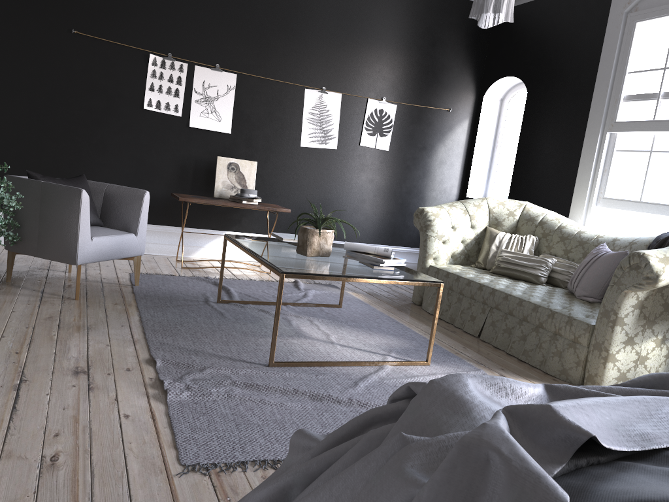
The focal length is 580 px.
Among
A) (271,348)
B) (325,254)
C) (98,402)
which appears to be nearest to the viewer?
(98,402)

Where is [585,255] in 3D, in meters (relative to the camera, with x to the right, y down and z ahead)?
(2.17, -0.06, 5.00)

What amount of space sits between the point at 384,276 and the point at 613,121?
11.2 feet

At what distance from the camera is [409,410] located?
1.20 metres

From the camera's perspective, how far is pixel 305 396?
294 cm

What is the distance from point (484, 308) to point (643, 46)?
9.62ft

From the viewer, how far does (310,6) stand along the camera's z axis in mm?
6535

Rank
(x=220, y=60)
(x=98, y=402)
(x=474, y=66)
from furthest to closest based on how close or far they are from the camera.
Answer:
(x=474, y=66)
(x=220, y=60)
(x=98, y=402)

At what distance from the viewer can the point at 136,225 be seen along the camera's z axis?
4681 millimetres

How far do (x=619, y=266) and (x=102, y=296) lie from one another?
11.8 feet

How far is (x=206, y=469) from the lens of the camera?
2139mm

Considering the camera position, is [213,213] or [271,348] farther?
[213,213]

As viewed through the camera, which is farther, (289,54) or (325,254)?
(289,54)

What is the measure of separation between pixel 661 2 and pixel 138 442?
220 inches

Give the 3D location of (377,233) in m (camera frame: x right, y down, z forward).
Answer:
(0.55, -0.37, 7.43)

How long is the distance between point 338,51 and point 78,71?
9.33 ft

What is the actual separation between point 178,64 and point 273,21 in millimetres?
1173

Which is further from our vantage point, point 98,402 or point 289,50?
point 289,50

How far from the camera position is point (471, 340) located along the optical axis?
459 cm

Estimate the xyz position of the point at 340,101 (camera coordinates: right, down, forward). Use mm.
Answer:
(74, -1914, 6891)

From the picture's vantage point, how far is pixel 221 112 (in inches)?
251

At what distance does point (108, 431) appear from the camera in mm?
2330

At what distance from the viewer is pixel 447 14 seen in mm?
7222
